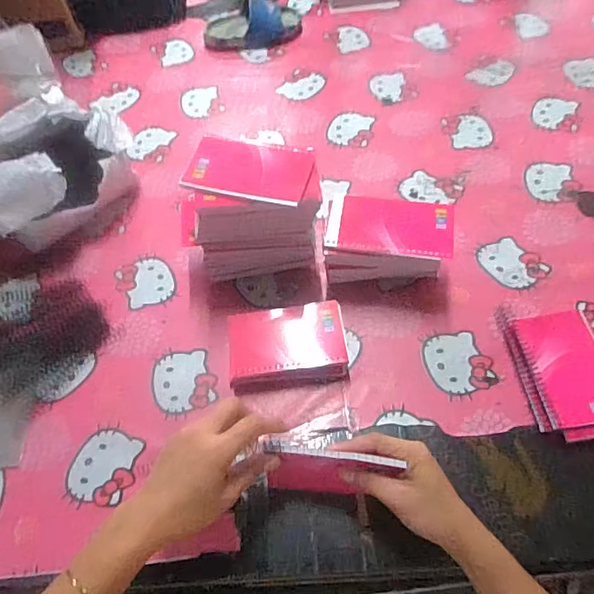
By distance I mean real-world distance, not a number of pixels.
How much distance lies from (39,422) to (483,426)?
0.50 m

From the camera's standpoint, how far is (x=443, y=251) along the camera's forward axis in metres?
0.56

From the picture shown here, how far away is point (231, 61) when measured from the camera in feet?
3.06

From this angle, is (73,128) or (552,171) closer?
(73,128)

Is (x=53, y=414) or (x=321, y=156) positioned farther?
(x=321, y=156)

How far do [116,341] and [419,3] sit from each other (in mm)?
871

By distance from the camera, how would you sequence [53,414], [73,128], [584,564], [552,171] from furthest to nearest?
[552,171] > [73,128] > [53,414] > [584,564]

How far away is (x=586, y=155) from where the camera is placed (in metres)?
0.76

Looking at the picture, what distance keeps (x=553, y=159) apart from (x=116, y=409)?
27.82 inches

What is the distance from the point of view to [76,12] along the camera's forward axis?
0.97 metres

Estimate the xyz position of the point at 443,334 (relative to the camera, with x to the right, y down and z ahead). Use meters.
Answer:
(0.175, 0.050, 0.595)

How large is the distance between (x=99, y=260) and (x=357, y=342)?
0.37 meters

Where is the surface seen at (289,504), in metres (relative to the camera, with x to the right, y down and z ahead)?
(-0.008, 0.216, 0.484)

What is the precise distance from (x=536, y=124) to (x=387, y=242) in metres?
0.41

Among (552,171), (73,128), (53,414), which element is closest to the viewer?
(53,414)

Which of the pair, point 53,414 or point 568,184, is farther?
point 568,184

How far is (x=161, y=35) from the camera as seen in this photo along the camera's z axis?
99.5 centimetres

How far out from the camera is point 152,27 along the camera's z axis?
100.9 centimetres

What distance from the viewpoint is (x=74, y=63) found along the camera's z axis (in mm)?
942

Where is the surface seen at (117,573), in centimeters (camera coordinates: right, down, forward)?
(-14.0, 21.5, 35.5)

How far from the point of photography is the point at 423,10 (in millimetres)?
1000

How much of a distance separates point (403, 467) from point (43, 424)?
404 mm

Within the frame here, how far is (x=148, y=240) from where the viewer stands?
69.9cm
